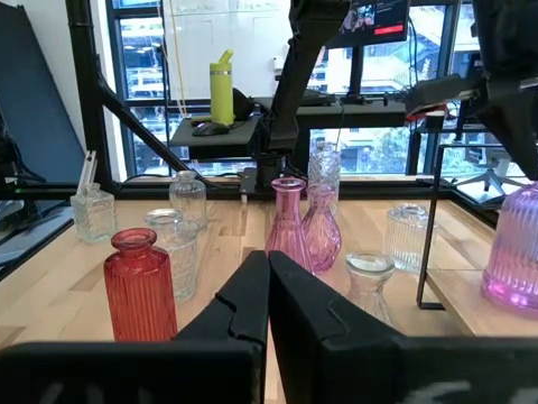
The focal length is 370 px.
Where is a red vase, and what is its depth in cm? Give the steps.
Position in the image: (136, 268)
Edge pixels: (107, 289), (170, 282)
Span in the image = sqrt((170 - 107)**2 + (289 - 282)**2) = 63 px
True span ~ 4.8 cm
Distance from the camera = focal length * true span / span in the image = 370 * 4.8 / 63 = 28.2 cm
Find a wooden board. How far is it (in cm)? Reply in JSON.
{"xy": [46, 303], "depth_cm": 43.0}
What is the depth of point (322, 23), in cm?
53.3
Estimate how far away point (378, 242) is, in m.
0.562
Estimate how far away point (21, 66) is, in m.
2.897
